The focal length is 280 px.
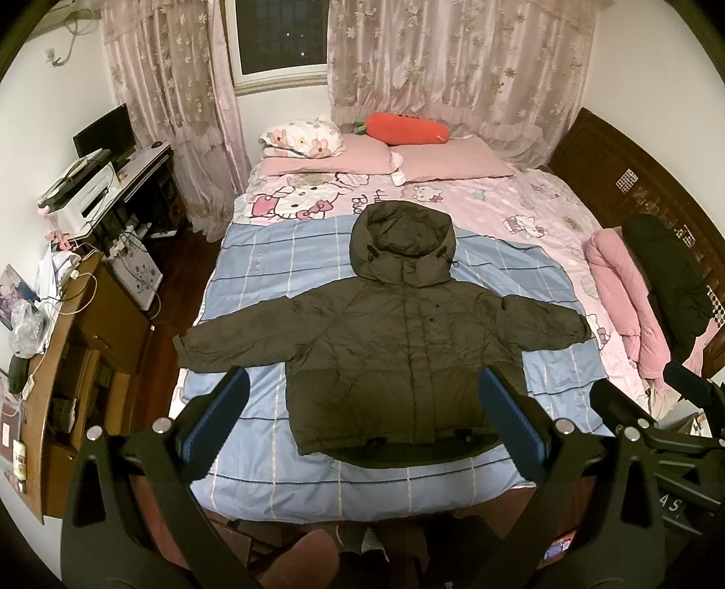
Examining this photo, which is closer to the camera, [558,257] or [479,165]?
[558,257]

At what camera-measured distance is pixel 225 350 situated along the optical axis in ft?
2.181

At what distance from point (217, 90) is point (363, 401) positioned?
167.6 centimetres

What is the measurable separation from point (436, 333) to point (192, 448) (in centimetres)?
72.2

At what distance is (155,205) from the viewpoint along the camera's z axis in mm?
1410

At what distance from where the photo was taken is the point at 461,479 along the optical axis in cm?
49.9

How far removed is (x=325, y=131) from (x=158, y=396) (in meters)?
1.561

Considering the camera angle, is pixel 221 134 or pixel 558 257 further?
pixel 221 134

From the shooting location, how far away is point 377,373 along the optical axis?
650 millimetres

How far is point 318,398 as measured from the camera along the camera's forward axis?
1.950ft

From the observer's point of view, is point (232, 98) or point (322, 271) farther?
point (232, 98)

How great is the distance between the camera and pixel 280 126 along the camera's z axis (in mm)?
1183

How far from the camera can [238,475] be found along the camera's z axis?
0.487 m

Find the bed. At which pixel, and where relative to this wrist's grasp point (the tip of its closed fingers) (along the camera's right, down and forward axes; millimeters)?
(363, 492), offset (1, 414, 359)

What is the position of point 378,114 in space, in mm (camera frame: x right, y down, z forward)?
(87, -967, 1339)

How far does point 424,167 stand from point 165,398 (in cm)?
172.5

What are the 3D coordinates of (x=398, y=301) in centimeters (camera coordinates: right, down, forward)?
(10.3, 4.1, 78.8)

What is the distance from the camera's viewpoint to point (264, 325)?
2.325 ft
